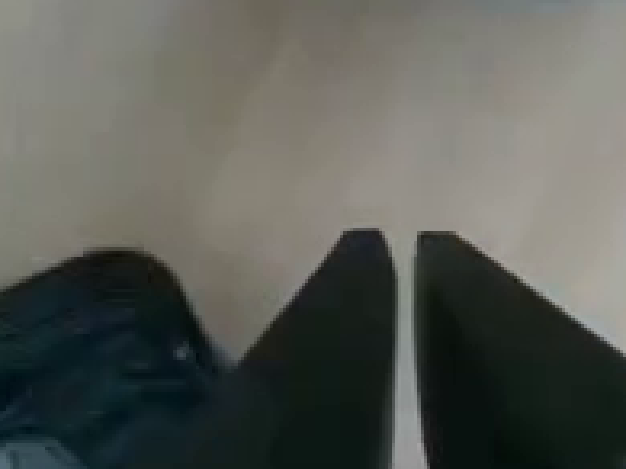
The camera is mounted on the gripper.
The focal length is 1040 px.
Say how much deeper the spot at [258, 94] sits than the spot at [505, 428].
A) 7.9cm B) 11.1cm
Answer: A
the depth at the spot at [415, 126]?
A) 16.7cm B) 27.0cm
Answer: A
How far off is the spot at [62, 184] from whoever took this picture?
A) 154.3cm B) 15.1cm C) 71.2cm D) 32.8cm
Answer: B
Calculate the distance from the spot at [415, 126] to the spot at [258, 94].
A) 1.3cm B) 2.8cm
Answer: B
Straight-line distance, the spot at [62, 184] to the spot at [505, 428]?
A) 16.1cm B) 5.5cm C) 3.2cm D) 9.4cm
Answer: D
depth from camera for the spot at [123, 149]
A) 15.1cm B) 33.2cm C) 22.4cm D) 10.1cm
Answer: A
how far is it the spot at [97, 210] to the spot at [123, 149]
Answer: 1.0cm
